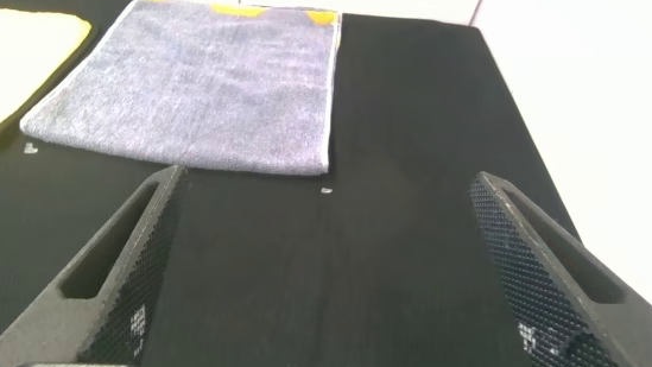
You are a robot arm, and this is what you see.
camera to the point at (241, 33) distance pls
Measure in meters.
0.566 metres
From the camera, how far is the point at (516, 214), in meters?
0.103 metres
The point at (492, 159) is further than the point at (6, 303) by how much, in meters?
0.170 metres
